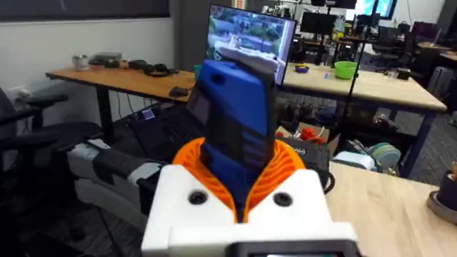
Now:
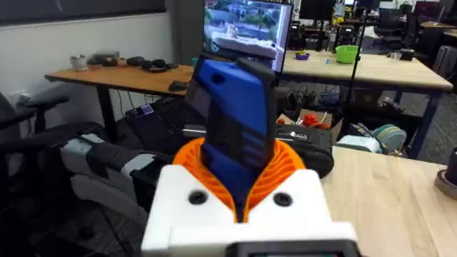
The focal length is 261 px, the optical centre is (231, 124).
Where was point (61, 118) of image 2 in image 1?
[59, 117]
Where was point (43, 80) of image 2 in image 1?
[44, 77]
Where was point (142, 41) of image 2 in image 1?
[144, 45]
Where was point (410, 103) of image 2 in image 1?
[405, 122]
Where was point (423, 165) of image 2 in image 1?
[416, 185]
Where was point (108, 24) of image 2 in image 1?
[112, 26]
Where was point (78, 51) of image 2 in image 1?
[80, 52]
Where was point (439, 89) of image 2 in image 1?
[433, 109]
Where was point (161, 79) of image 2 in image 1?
[162, 84]
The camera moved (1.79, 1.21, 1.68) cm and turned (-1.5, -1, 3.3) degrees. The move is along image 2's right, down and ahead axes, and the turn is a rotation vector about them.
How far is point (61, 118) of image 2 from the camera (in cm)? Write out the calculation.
Same point in image 1: (59, 117)
Lens distortion: small
Corrected for the turn = (59, 117) rotated by (1.5, 1, -3.3) degrees = (65, 120)
Shift in x = 65 - 61 = 4 px, too small to triangulate
Estimated depth ~ 218.4 cm
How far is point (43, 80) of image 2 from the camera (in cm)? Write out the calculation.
Same point in image 1: (44, 77)
Lens distortion: small
Corrected for the turn = (44, 77) rotated by (1.5, 1, -3.3) degrees = (47, 81)
Shift in x = 47 - 43 = 4 px, too small to triangulate
Estimated depth ~ 199.8 cm
